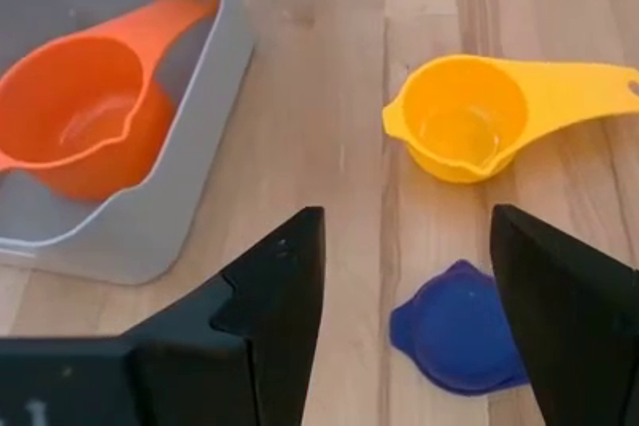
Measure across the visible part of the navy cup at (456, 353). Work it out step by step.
True size ≈ 4.9 cm
Endpoints: (432, 279), (471, 395)
Size in pixels = √((471 - 432)² + (395 - 279)²) = 122 px
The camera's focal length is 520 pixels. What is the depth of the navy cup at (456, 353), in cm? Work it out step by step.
Distance from the camera = focal length × true size / size in pixels = 520 × 4.9 / 122 = 20.9 cm
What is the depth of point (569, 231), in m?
0.25
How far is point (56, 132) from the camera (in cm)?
29.3
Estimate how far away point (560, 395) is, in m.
0.08
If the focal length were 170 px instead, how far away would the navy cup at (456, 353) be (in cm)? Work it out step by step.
Distance from the camera = focal length × true size / size in pixels = 170 × 4.9 / 122 = 6.8 cm
